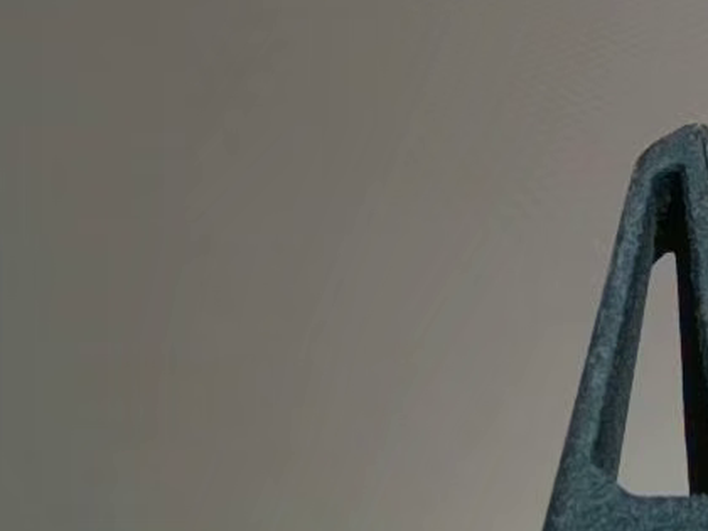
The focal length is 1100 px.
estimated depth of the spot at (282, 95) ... 50.9 cm
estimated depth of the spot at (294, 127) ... 52.0 cm
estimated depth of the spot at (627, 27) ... 46.7 cm
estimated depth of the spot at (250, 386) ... 64.7 cm
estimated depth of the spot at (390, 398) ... 64.9 cm
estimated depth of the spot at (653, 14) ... 46.1 cm
